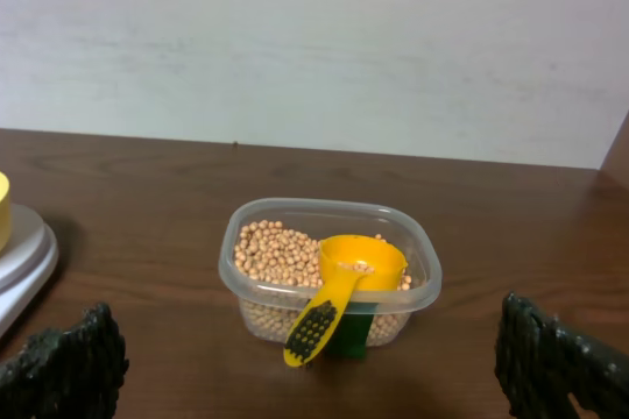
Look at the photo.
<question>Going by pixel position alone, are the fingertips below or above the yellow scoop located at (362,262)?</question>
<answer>below</answer>
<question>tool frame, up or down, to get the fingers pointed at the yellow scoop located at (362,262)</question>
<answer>down</answer>
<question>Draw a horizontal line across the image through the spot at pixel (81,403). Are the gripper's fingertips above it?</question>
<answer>yes</answer>
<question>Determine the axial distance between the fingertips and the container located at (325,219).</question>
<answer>approximately 8.8in</answer>
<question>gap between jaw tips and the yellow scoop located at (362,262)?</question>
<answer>approximately 8.6in</answer>
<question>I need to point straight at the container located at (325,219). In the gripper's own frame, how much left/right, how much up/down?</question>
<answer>right by 0.8in, down by 3.0in</answer>
